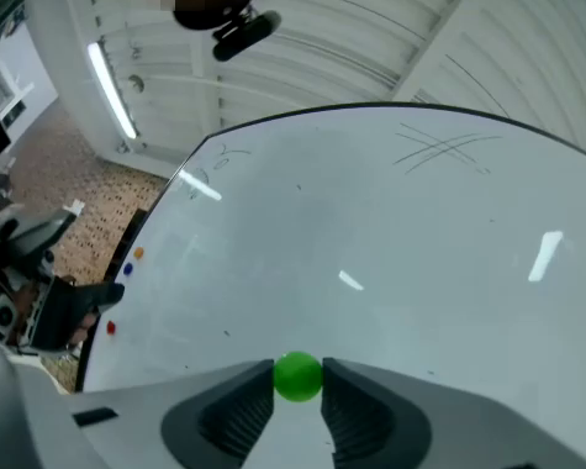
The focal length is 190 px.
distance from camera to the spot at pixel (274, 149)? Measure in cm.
roughly 34.3 cm
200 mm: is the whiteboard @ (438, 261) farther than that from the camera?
no
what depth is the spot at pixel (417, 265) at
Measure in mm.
roughly 150 mm
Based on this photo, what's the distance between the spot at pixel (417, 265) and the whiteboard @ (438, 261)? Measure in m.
roughly 0.022 m
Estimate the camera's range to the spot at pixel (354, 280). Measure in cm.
roughly 16.4 cm
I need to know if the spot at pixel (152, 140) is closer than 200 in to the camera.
yes
